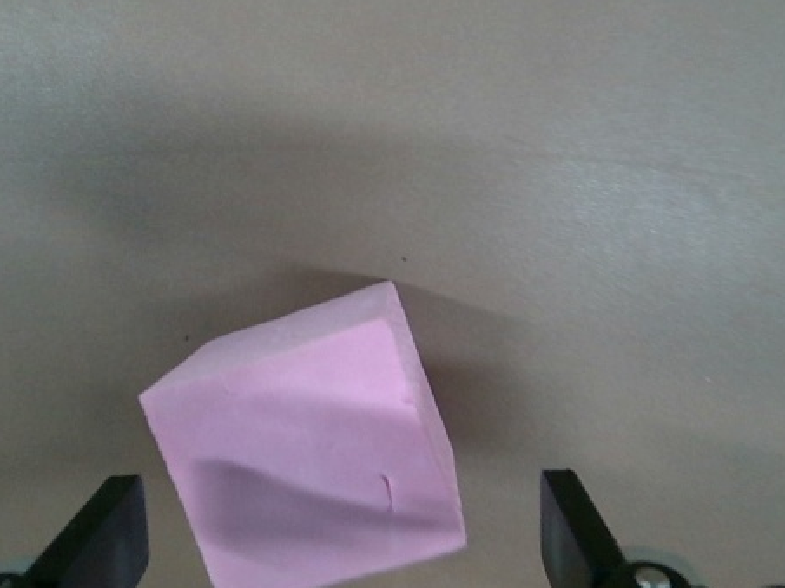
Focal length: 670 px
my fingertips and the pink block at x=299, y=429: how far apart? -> That's about 2.1 cm.
